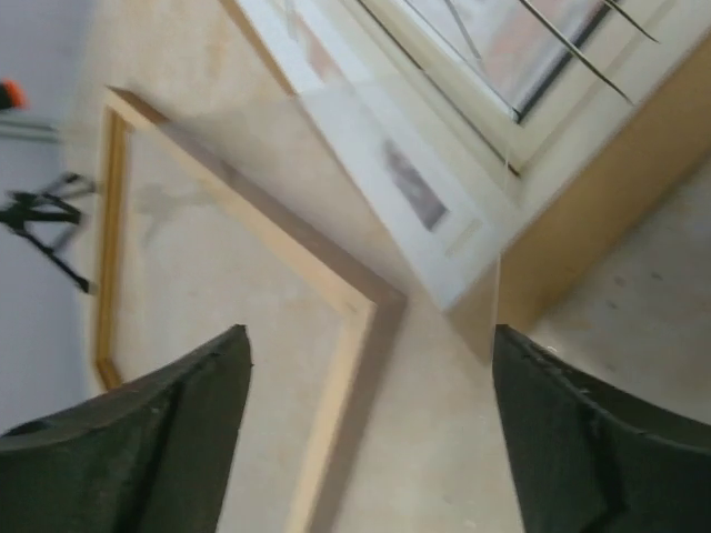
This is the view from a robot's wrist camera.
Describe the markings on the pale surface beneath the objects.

Small, scattered darker specks.

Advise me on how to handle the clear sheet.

Hold it gently by the edges.

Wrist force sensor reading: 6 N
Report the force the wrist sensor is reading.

6 N

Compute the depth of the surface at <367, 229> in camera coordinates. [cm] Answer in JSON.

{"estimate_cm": 21.9}

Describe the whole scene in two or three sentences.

Two dark gripper fingers reach in from the bottom of a tilted view of a pale, speckled surface. A light wooden frame lies on the left, and a pale frame-like object with thin dark strands over it is at the upper right, with a clear sheet in front. The background at the left is blurry, with a dark, spindly object and a spot of orange-red.

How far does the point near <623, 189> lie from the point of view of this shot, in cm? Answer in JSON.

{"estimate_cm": 12.9}

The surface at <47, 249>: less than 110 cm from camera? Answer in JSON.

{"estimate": true}

